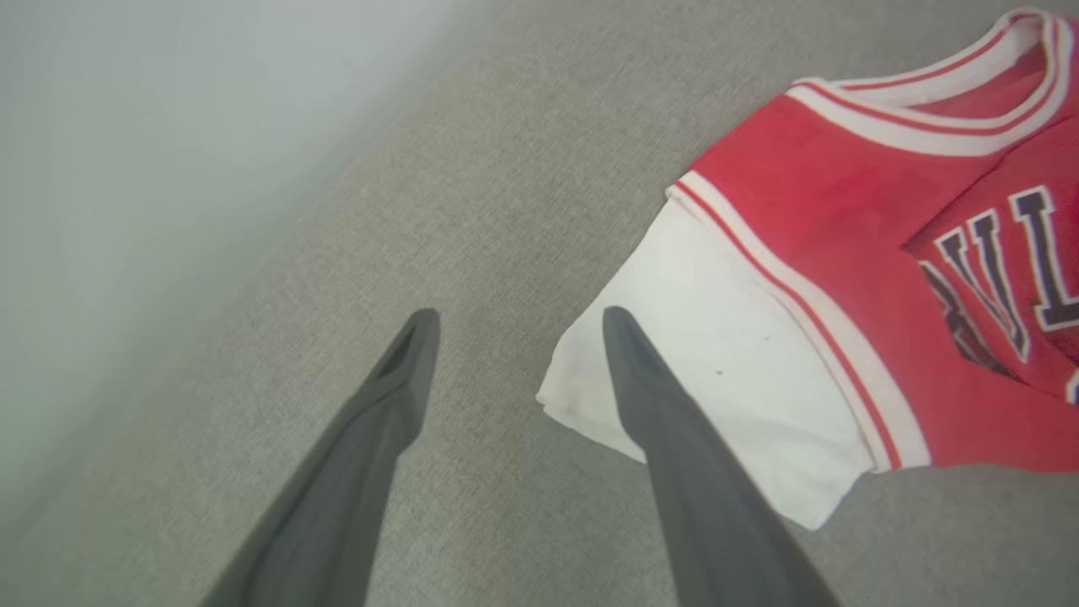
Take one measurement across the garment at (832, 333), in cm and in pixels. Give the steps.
Actual size ≈ 18.9 cm
Edges: (780, 96), (863, 470)
Size in pixels = √((863 - 780)² + (470 - 96)²) = 383 px
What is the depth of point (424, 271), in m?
0.231
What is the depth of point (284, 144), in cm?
35.4
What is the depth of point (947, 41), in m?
0.228
